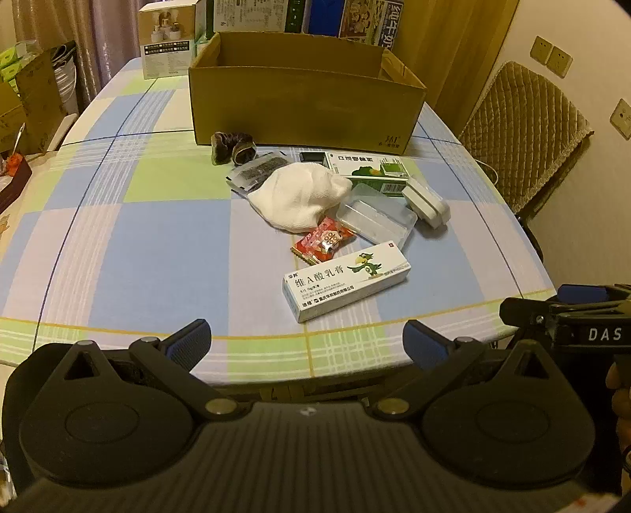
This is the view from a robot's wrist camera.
From the viewpoint of this photo, pixel (176,87) is 52.4 cm away.
From the viewpoint of this photo, pixel (478,411) is 5.1 cm away.
From the viewpoint of this photo, pixel (480,130) is 88.5 cm away.
From the viewpoint of this photo, pixel (506,103) is 74.4 cm away.
From the viewpoint of this photo, pixel (478,50) is 75.0 cm away.
From the viewpoint of this photo, pixel (369,104) is 37.6 cm away.
Relative to the camera, pixel (423,153) sits at a depth of 48.3 cm.
